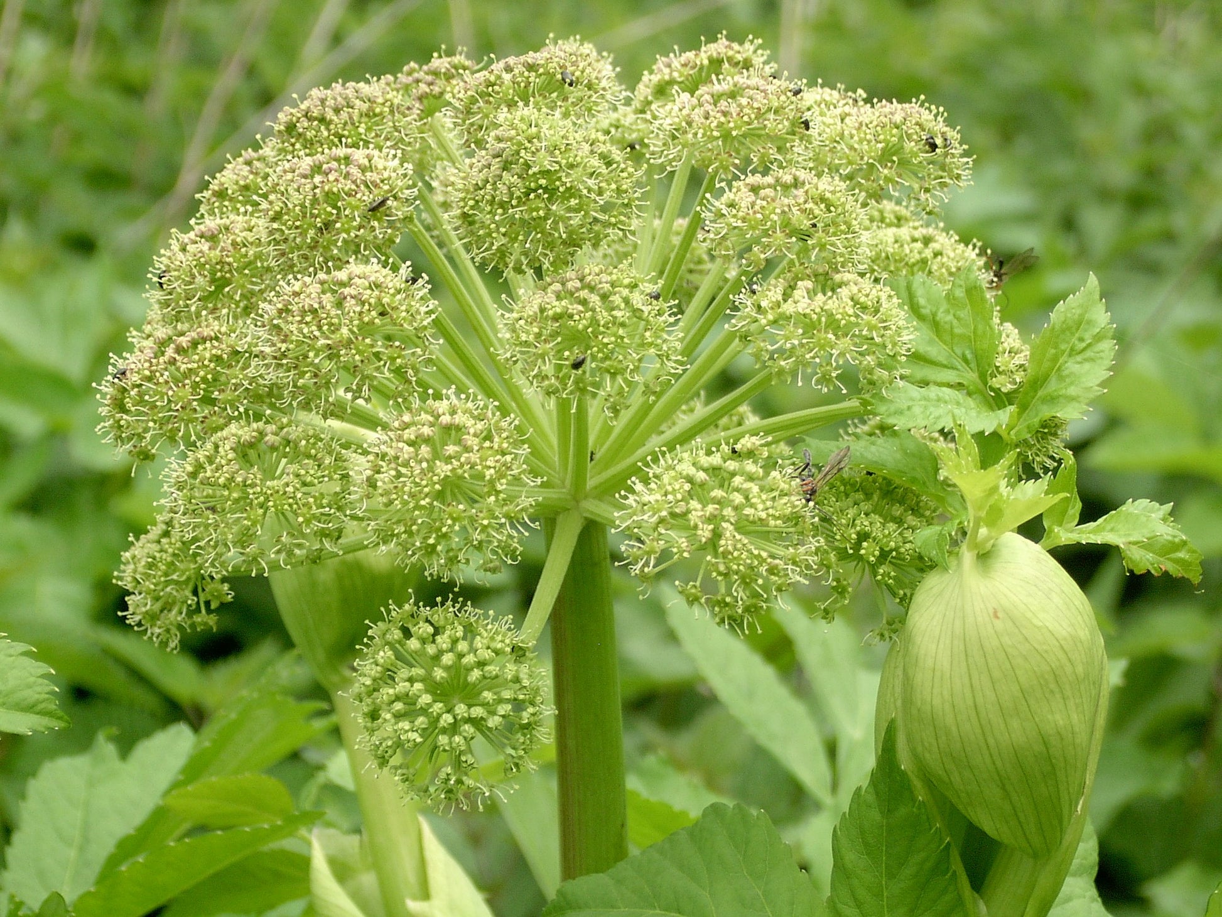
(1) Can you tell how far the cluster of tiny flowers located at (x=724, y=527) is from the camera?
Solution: 337 mm
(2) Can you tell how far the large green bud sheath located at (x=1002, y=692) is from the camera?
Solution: 312 mm
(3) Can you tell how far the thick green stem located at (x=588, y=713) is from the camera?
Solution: 364 mm
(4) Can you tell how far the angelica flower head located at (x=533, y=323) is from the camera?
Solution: 344 mm
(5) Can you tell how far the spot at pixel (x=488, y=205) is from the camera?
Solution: 352 mm
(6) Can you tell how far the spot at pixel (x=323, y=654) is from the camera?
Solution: 396 mm
